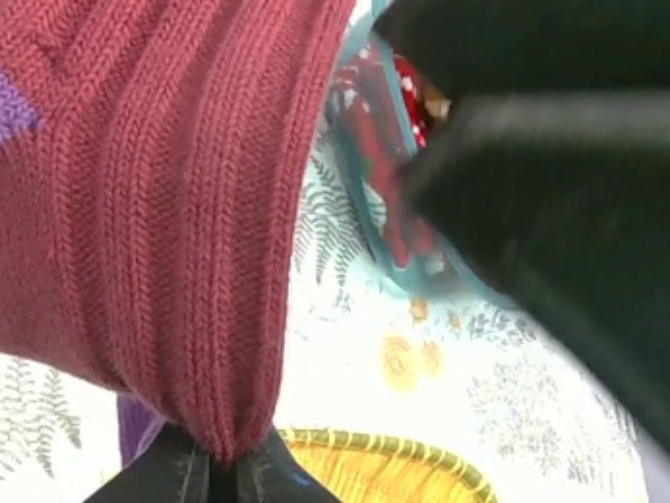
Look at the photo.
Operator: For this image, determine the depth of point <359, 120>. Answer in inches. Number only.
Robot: 20.3
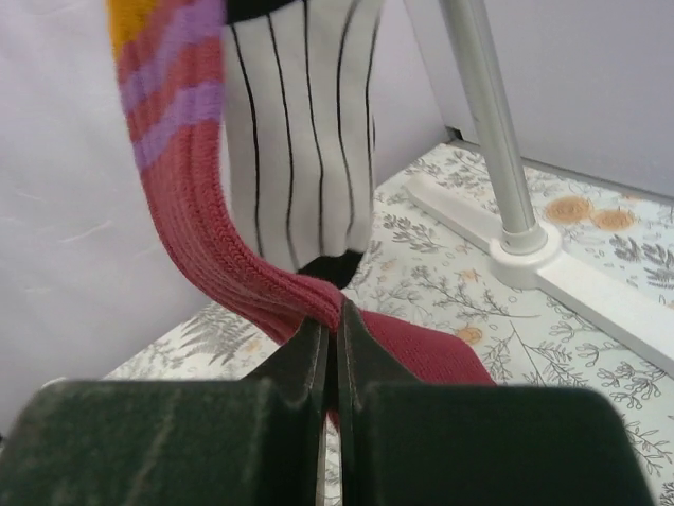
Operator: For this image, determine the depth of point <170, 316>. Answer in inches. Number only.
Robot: 21.4
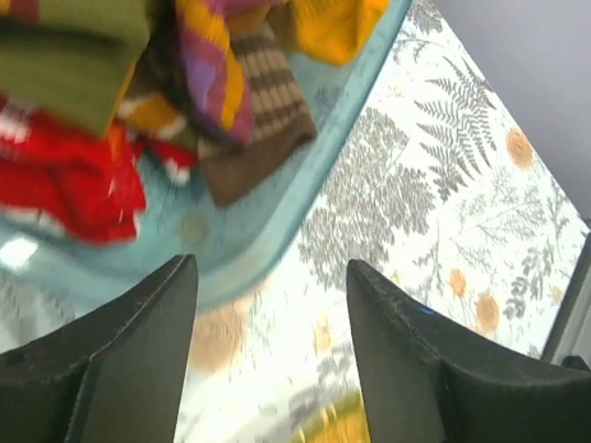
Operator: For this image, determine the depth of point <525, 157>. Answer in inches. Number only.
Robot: 19.5
